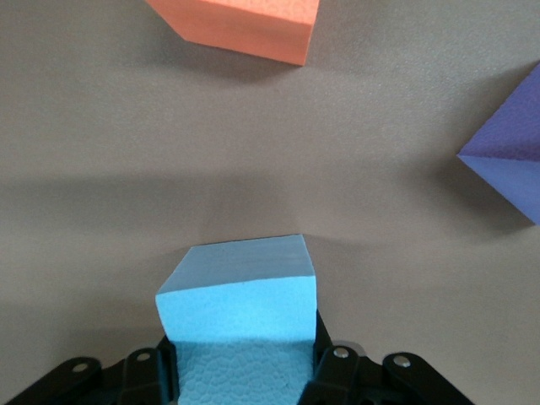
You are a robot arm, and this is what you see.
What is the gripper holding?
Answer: Cube
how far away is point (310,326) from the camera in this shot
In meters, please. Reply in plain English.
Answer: That's 0.121 meters.
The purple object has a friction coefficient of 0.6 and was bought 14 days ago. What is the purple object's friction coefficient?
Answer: The purple object's friction coefficient is 0.6.
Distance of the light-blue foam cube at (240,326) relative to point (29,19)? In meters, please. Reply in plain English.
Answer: Estimated: 0.182 meters.
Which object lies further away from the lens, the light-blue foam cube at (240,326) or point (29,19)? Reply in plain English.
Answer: I think point (29,19).
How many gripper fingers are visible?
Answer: Two
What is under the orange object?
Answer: A plain grey surface
